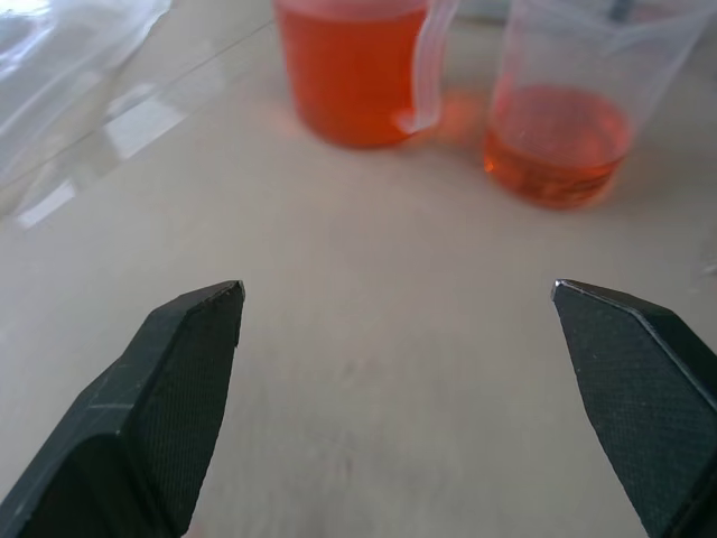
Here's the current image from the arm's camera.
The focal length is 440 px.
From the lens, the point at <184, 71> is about 11.0 inches away.
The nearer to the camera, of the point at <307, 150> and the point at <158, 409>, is the point at <158, 409>.
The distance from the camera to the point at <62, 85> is 10.9 inches.
